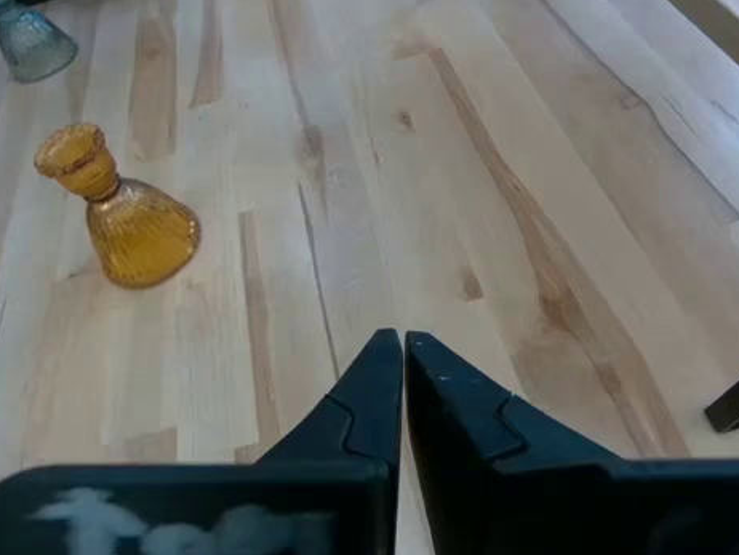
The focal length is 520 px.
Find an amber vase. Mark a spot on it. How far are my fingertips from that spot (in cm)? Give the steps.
Where the fingertips would meet: pixel (412, 361), depth: about 10.9 cm
Amber vase: pixel (143, 226), depth: about 31.3 cm
Ahead = object depth - fingertip depth = 31.3 - 10.9 = 20.4 cm
Right of the fingertips: about -14.2 cm
Down from the fingertips: about -4.6 cm
Straight-line distance = sqrt(ahead^2 + right^2 + down^2) = sqrt(20.4^2 + (-14.2)^2 + (-4.6)^2) = 25.3 cm
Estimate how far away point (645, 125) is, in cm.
32.4
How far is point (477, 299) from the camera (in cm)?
28.0
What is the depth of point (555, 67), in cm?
36.8
